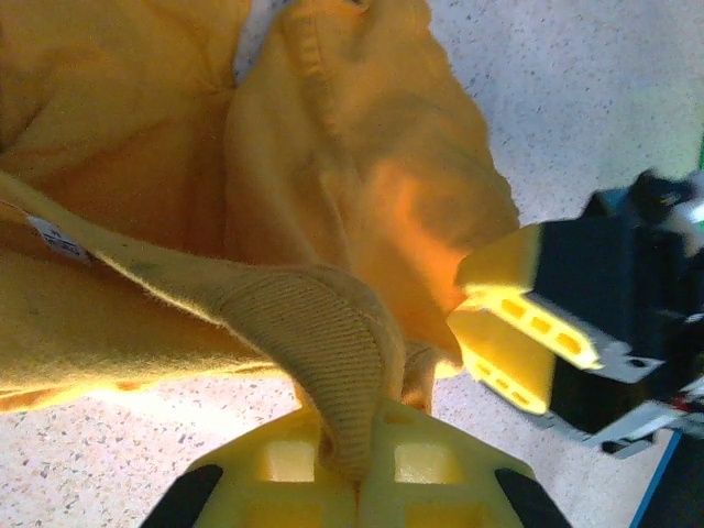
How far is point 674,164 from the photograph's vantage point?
18.13 inches

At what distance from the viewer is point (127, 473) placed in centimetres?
22.7

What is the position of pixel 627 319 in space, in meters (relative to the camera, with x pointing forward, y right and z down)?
(0.145, 0.094, 0.019)

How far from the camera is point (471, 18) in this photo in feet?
0.91

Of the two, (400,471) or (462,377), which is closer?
(400,471)

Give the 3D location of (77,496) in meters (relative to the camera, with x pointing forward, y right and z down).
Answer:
(0.217, -0.140, 0.119)

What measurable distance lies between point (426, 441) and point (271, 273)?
5.3cm

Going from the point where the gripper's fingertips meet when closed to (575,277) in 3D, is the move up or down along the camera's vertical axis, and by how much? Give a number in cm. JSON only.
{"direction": "up", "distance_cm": 2.9}

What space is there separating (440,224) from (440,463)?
199 millimetres

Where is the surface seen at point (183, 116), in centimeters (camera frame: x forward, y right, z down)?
(20.3, -8.0, -7.0)

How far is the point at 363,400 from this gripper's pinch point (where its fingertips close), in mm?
13

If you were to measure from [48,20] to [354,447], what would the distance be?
0.20 m

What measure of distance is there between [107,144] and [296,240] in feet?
0.30

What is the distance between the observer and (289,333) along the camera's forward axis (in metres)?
0.09

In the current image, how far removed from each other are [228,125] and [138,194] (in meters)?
0.05

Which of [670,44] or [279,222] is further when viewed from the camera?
[670,44]

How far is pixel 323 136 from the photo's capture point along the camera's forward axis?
0.735 feet

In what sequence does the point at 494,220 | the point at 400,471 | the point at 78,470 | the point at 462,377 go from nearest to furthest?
the point at 400,471 < the point at 78,470 < the point at 494,220 < the point at 462,377

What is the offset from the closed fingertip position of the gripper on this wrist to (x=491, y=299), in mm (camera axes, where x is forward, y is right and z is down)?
(81, 56, -19)

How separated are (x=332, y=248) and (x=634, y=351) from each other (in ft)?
0.43

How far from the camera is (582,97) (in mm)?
355

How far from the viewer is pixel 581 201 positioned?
385 mm

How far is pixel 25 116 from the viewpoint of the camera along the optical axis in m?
0.17

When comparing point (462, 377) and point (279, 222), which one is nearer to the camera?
point (279, 222)

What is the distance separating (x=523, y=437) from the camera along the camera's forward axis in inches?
16.54

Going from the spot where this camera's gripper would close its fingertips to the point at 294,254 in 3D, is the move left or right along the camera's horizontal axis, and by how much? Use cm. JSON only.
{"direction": "left", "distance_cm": 2.8}

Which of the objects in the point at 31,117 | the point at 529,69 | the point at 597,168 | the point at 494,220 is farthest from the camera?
the point at 597,168
